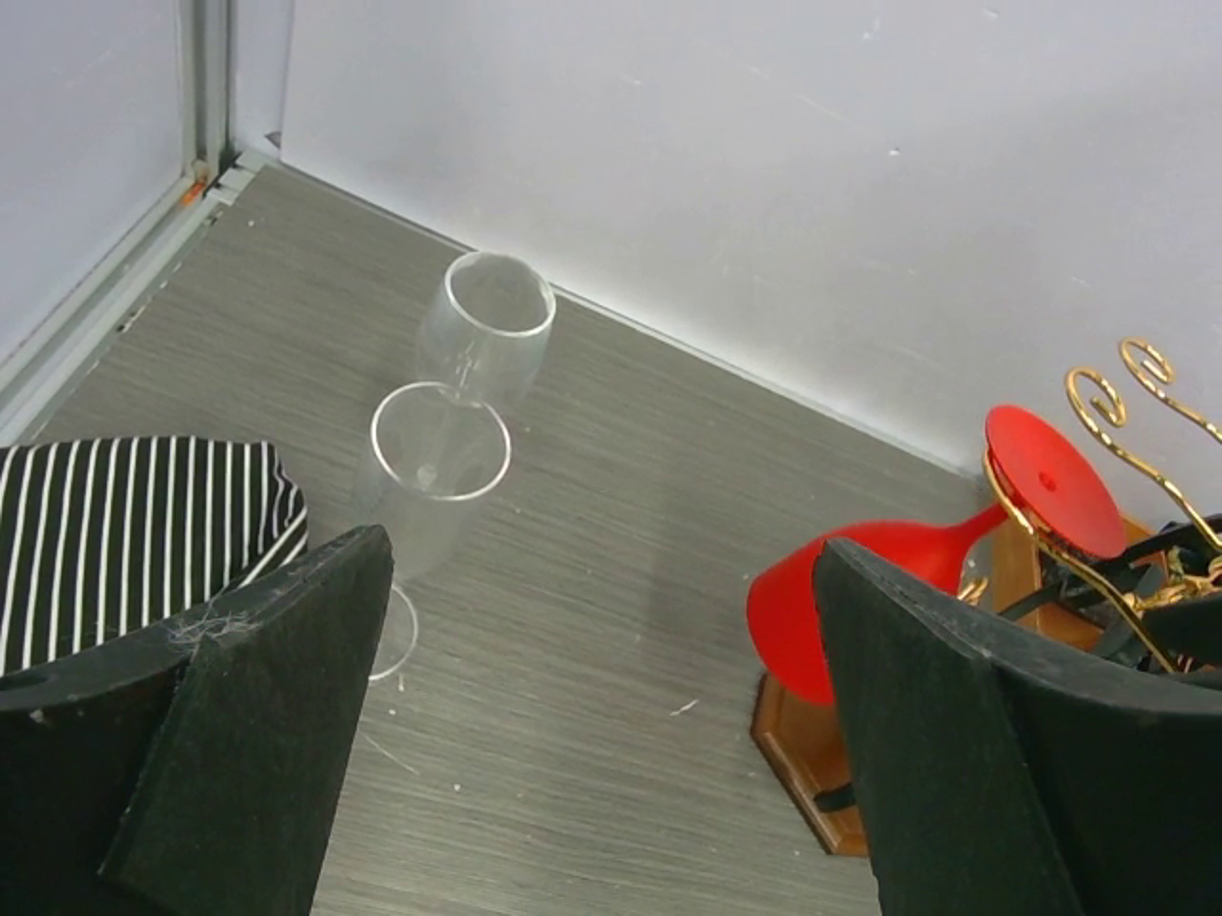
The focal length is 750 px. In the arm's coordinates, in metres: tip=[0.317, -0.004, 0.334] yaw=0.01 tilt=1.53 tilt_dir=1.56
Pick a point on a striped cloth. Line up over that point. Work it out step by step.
Striped cloth: at (125, 533)
Where the gripper would land: (362, 829)
Gap right in the picture ≈ -0.153 m
Gap up in the picture ≈ 0.124 m
Picture right, in the arm's axes = (cos(yaw), sin(yaw)) = (cos(0.01), sin(0.01)) = (1.000, 0.010)
Picture up, in the arm's axes = (-sin(yaw), cos(yaw)) = (-0.010, 1.000)
Move = gap right * picture right + gap up * picture up = -0.153 * (1.000, 0.010) + 0.124 * (-0.010, 1.000) = (-0.154, 0.122) m
New position = tip + move = (0.317, -0.004) + (-0.154, 0.122) = (0.163, 0.118) m
Distance to move = sqrt((-0.154)^2 + 0.122^2) = 0.196 m
Lined up before moving (within 0.02 m)? 0.196 >= 0.02, so no
